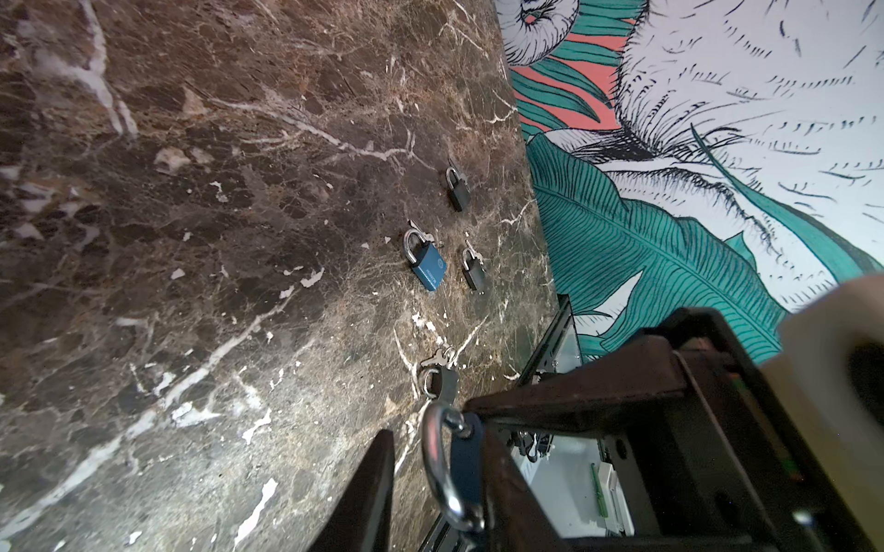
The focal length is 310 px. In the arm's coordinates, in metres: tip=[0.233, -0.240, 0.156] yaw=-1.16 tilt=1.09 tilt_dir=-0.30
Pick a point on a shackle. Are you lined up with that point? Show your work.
Shackle: pixel (438, 473)
Going straight down, the gripper lands at: (233, 404)
Gap right in the picture ≈ -0.006 m (measured parallel to the ground, though from here the point appears right of the landing spot)
Gap up in the picture ≈ -0.004 m
Picture right, in the arm's axes = (cos(yaw), sin(yaw)) = (cos(-1.16), sin(-1.16)) = (0.399, -0.917)
Picture up, in the arm's axes = (-sin(yaw), cos(yaw)) = (0.917, 0.399)
Move = gap right × picture right + gap up × picture up = -0.006 × (0.399, -0.917) + (-0.004) × (0.917, 0.399) = (-0.006, 0.004) m
New position = tip + move = (0.233, -0.240) + (-0.006, 0.004) = (0.227, -0.236) m
Distance to move = √((-0.006)² + 0.004²) = 0.007 m
Lined up (within 0.02 m)? 0.007 < 0.02, so yes
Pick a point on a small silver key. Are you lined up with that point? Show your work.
Small silver key: pixel (442, 355)
Going straight down, the gripper lands at: (233, 404)
Gap right in the picture ≈ 0.201 m
Gap up in the picture ≈ 0.027 m
Picture right, in the arm's axes = (cos(yaw), sin(yaw)) = (cos(-1.16), sin(-1.16)) = (0.399, -0.917)
Picture up, in the arm's axes = (-sin(yaw), cos(yaw)) = (0.917, 0.399)
Move = gap right × picture right + gap up × picture up = 0.201 × (0.399, -0.917) + 0.027 × (0.917, 0.399) = (0.105, -0.174) m
New position = tip + move = (0.233, -0.240) + (0.105, -0.174) = (0.338, -0.414) m
Distance to move = √(0.105² + (-0.174)²) = 0.203 m
Lined up (within 0.02 m)? 0.203 ≥ 0.02, so no
